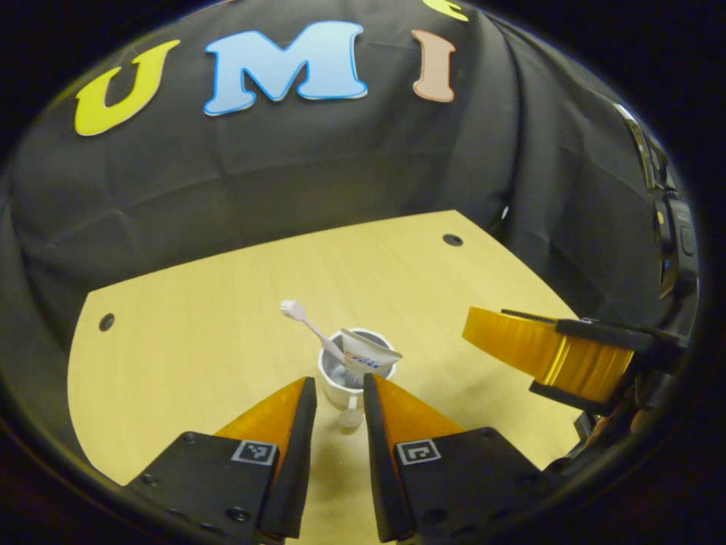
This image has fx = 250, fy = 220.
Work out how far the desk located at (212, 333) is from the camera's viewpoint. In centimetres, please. 29.3 cm.
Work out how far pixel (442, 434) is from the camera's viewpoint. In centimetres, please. 7.1 cm.
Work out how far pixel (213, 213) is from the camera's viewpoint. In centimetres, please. 46.4 cm.
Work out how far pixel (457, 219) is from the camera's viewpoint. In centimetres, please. 58.8 cm.
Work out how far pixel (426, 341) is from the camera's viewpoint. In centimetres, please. 31.3 cm.
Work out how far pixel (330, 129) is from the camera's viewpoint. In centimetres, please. 46.5 cm.
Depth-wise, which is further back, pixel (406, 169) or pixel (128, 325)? Pixel (406, 169).
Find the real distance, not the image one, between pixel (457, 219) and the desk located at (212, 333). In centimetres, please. 60.8 cm.
